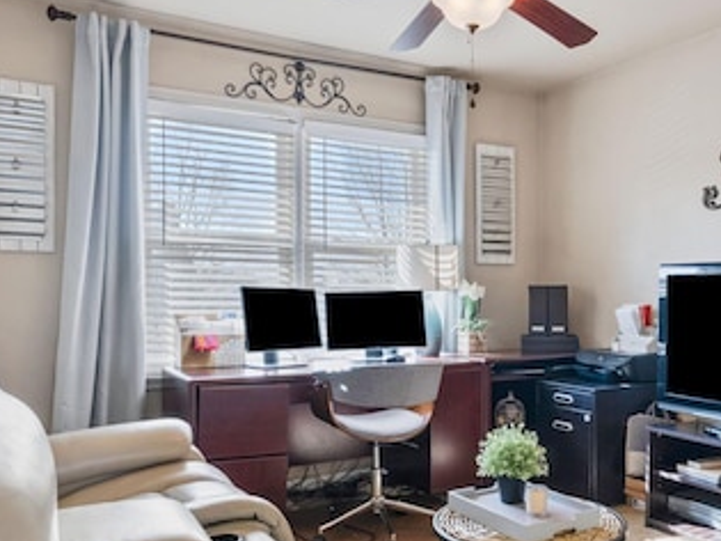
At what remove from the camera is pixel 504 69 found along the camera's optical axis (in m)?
4.44

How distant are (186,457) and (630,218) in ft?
9.45

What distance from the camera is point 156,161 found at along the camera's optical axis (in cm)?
389

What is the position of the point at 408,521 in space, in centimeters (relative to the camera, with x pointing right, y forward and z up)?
(25, 370, -127)

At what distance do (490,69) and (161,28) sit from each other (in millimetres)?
1898

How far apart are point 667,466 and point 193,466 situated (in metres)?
2.25

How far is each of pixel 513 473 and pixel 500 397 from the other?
2063 mm

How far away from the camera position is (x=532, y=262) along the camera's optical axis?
16.1 ft

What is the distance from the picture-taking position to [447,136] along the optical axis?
4464mm

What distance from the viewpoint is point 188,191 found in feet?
13.0

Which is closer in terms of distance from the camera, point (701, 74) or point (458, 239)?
point (701, 74)

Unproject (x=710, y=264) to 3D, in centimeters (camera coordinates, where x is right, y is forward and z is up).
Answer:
(158, 316, 3)

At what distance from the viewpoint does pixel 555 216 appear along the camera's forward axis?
4776 millimetres

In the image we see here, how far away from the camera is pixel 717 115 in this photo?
3.63m

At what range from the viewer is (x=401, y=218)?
4.50 meters

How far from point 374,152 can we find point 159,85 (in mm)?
1257

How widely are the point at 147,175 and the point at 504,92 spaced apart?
92.7 inches

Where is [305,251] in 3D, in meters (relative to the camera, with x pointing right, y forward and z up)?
(-0.30, 4.23, 0.11)

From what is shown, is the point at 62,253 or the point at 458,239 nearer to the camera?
the point at 62,253

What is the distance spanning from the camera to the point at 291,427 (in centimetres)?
409

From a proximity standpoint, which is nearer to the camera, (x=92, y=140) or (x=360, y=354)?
(x=92, y=140)
